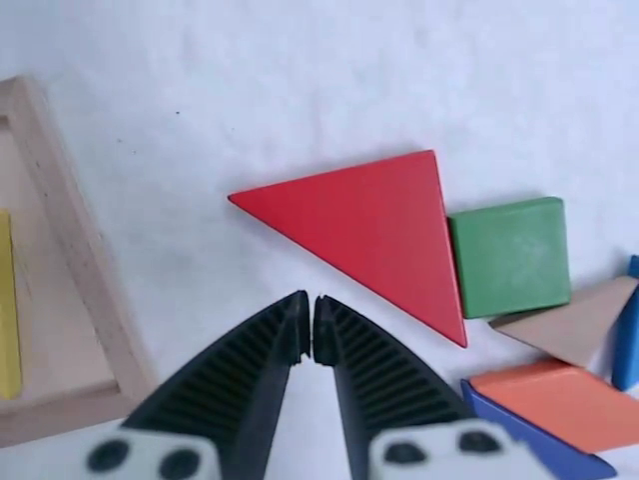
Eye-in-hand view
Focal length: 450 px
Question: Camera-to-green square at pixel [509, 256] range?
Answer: 15.6 cm.

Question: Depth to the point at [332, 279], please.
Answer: 17.0 cm.

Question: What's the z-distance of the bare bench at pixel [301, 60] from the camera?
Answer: 15.5 cm.

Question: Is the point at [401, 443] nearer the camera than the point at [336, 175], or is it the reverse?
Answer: The point at [401, 443].

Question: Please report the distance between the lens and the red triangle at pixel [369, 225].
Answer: 15.8 cm.

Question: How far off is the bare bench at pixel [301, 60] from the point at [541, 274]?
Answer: 11.0 cm.

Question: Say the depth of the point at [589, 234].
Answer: 16.2 cm.

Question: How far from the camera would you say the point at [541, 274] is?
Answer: 15.7 cm.

